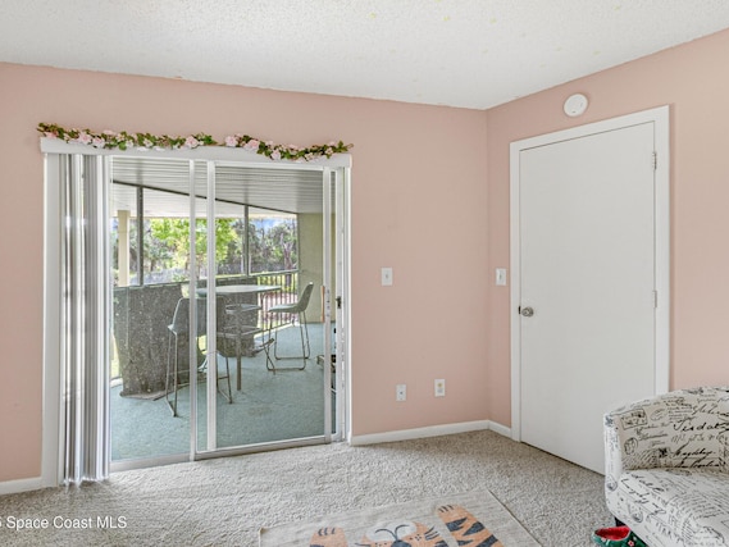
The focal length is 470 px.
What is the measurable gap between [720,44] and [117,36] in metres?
2.91

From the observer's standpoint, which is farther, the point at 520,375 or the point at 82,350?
the point at 520,375

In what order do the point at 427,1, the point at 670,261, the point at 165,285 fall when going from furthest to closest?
the point at 165,285
the point at 670,261
the point at 427,1

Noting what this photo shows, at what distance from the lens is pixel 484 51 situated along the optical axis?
2.51m

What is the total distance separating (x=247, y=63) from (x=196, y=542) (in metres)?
2.45

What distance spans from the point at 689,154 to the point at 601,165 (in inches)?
17.8

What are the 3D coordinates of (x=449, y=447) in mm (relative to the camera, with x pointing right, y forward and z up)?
(576, 3230, -1187)

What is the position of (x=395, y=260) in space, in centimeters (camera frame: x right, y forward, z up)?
(22, 335, 9)

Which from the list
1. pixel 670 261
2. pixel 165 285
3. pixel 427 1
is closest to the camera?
pixel 427 1

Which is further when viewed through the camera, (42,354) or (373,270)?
(373,270)

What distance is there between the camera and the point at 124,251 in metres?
2.90

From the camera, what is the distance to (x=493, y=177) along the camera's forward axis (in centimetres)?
349

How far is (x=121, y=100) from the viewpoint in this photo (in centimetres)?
279

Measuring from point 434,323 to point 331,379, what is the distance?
85cm

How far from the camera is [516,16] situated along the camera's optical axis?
6.96ft

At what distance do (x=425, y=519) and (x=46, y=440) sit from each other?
2.15m

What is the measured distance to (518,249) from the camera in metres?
3.30

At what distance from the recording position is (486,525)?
2294 mm

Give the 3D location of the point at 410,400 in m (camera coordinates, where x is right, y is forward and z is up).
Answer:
(0.33, 3.42, -0.91)

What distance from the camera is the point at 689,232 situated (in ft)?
7.86

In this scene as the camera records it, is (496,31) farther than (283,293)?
No

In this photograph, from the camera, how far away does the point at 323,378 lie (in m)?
3.33

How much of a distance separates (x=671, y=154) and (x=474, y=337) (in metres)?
1.74
